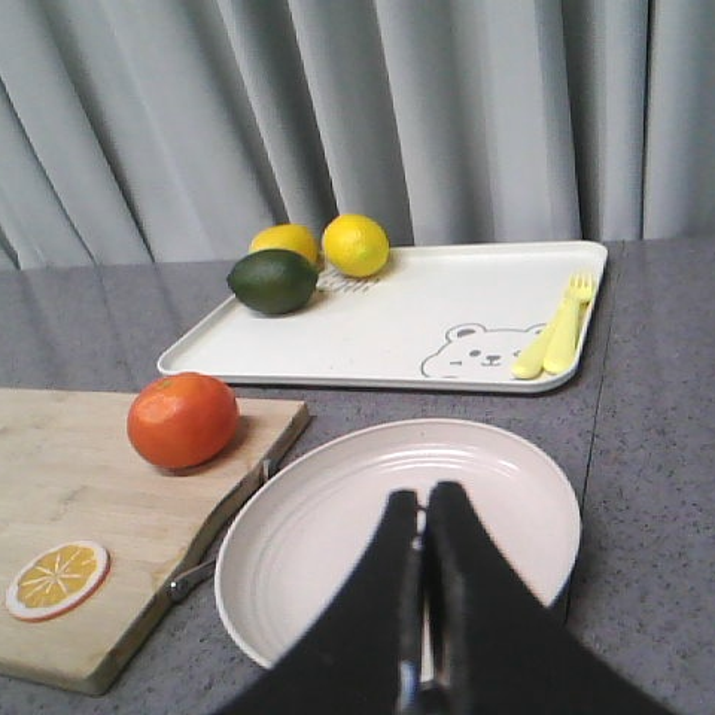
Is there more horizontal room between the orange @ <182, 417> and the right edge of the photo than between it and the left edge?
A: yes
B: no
A
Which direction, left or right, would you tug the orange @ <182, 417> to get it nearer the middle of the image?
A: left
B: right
B
